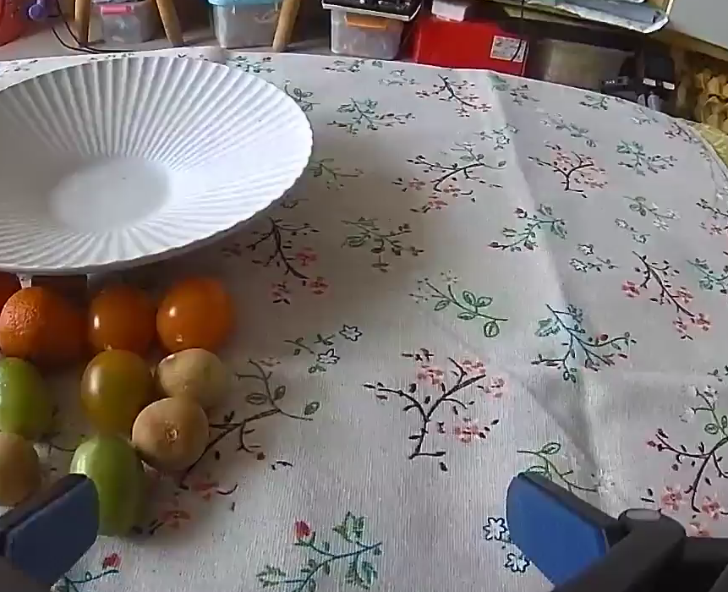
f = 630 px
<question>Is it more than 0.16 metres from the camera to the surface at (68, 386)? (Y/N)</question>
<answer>Y.</answer>
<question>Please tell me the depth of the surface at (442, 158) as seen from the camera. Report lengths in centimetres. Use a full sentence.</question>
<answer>The range from the camera to the surface at (442, 158) is 37.7 centimetres.</answer>
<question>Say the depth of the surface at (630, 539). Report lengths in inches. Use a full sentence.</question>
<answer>In camera coordinates, the surface at (630, 539) has a depth of 3.2 inches.</answer>
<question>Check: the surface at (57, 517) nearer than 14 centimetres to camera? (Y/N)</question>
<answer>Y.</answer>
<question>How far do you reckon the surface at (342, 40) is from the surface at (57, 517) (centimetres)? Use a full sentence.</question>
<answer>The distance of the surface at (342, 40) from the surface at (57, 517) is about 126.5 centimetres.</answer>
